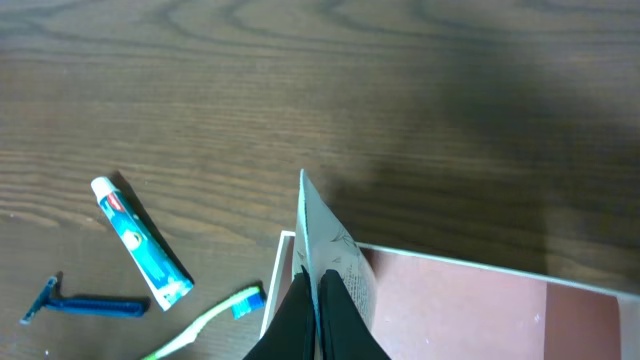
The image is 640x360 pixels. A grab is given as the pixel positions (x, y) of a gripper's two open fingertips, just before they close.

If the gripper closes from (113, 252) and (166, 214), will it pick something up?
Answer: Yes

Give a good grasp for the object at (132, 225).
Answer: [[125, 250], [160, 222]]

